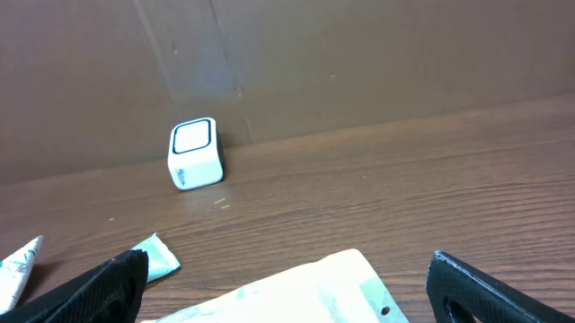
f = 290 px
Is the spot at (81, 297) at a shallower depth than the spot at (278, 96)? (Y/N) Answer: Y.
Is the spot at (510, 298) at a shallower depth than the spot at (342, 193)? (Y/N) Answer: Y.
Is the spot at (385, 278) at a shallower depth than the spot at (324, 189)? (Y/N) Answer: Y.
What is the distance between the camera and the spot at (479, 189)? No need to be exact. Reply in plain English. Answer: Roughly 14in from the viewpoint.
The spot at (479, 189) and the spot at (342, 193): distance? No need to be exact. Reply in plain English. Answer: It comes to 7in.
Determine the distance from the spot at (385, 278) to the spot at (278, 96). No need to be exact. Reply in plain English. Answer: Straight line: 16in.
